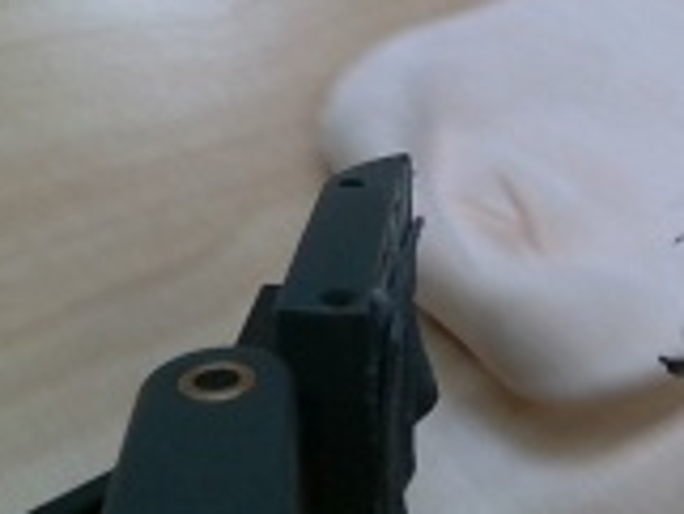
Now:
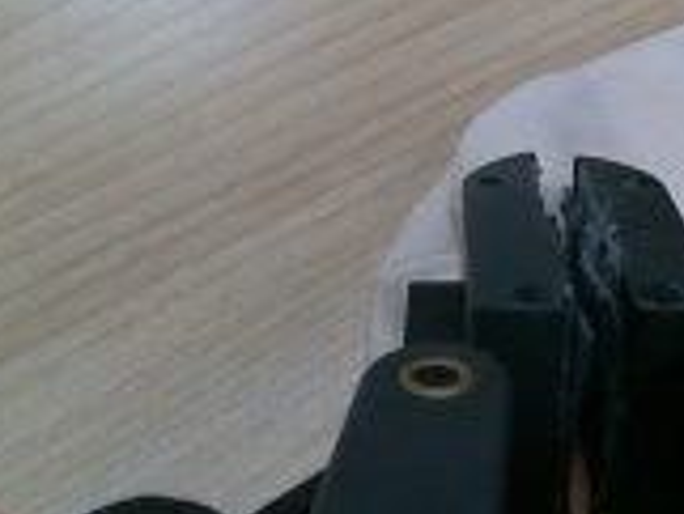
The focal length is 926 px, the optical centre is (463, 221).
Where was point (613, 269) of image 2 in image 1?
on the gripper
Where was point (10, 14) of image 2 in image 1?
hidden
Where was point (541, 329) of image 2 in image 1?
on the gripper
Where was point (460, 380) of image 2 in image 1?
on the gripper
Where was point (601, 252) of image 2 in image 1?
on the gripper
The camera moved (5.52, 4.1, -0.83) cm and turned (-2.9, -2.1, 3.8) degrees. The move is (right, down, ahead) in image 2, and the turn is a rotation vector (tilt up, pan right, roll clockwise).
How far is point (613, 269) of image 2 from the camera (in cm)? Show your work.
Match in image 1: it moves with the camera, so can't triangulate
Depth ~ 8.5 cm
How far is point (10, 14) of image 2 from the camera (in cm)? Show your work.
Match in image 1: hidden, so can't triangulate
Depth ~ 15.5 cm
